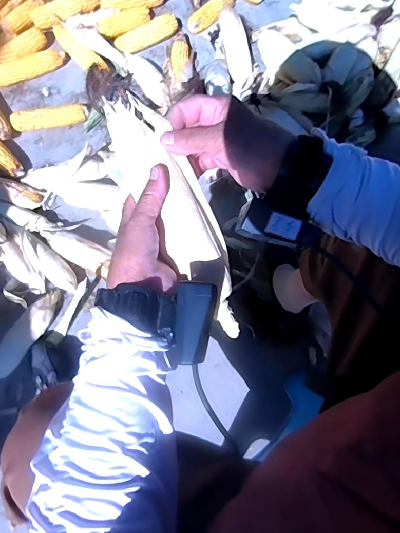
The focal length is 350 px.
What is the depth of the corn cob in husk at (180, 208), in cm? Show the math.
Edge pixels: (94, 63), (237, 337)
True span ≈ 30.6 cm
Span in pixels = √((237 − 94)² + (337 − 63)²) = 309 px
Depth = focal length × true span ÷ span in pixels = 350 × 30.6 ÷ 309 = 34.7 cm
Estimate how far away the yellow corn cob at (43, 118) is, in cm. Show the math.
Edge pixels: (10, 122), (88, 112)
True span ≈ 20.2 cm
Span in pixels = √((88 − 10)² + (122 − 112)²) = 79 px
Depth = focal length × true span ÷ span in pixels = 350 × 20.2 ÷ 79 = 89.5 cm
